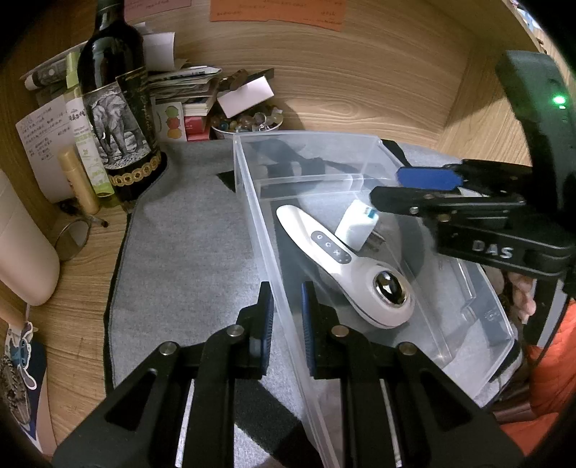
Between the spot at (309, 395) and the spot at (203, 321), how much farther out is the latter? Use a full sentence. Taking the spot at (309, 395) as the reference, the spot at (203, 321) is farther away by 8 cm.
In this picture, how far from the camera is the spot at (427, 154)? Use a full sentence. From the viewpoint of this photo, the spot at (427, 154) is 36 cm away.
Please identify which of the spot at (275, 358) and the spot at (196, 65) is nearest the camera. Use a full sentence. Of the spot at (275, 358) and the spot at (196, 65), nearest the camera position is the spot at (275, 358).
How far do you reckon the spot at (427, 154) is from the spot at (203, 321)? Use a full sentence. A straight line from the spot at (427, 154) to the spot at (203, 321) would be 47 cm long.
